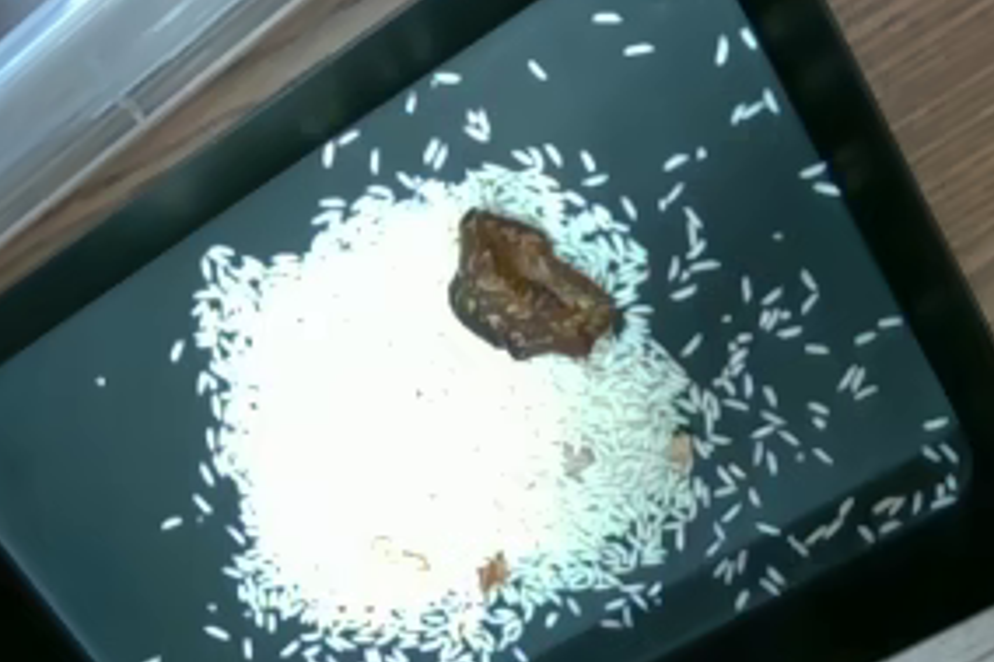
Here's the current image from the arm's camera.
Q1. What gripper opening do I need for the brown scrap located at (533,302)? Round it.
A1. 1 inch

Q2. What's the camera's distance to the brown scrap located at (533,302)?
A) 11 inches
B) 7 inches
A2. A)

